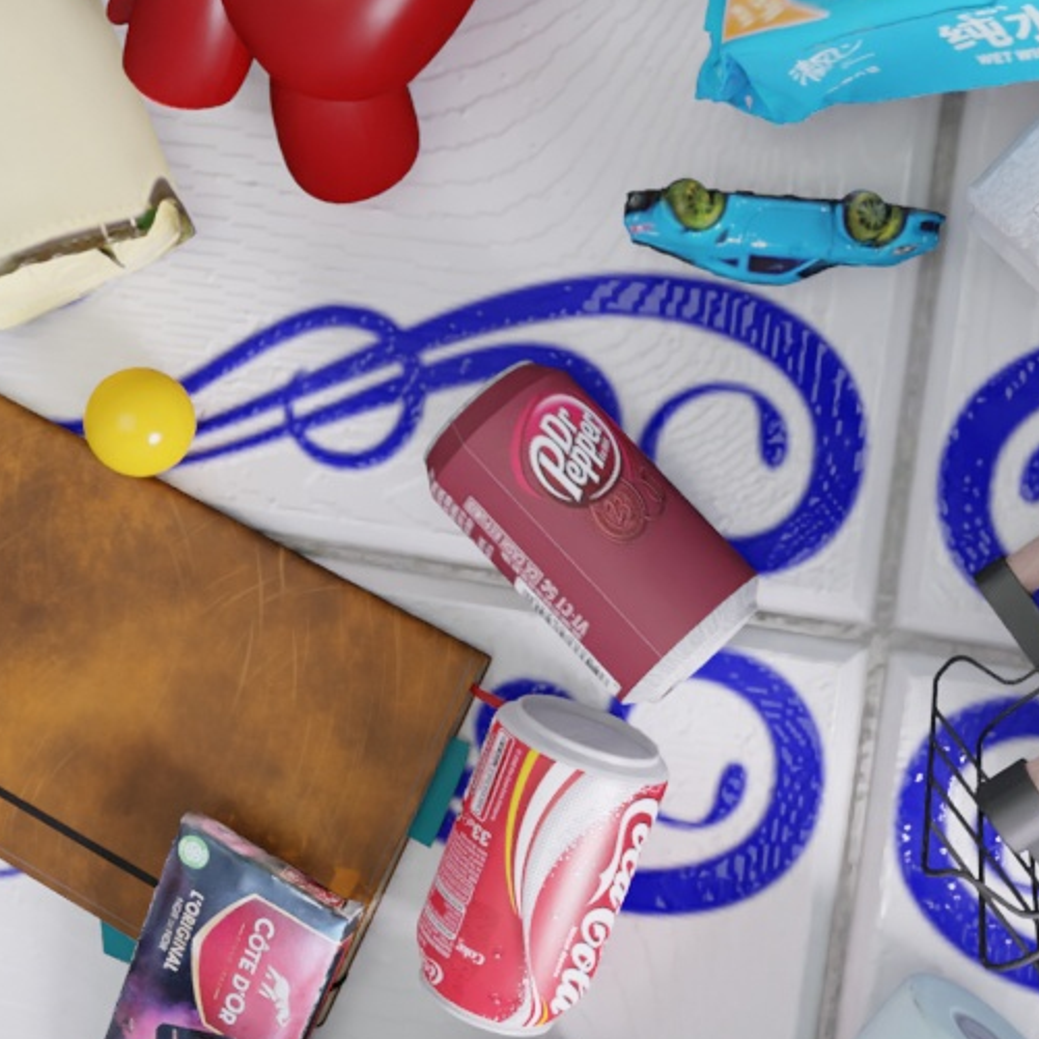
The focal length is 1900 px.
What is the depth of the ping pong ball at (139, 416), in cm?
69.8
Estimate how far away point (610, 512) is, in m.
0.612
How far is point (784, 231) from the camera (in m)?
0.610
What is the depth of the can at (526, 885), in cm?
65.7
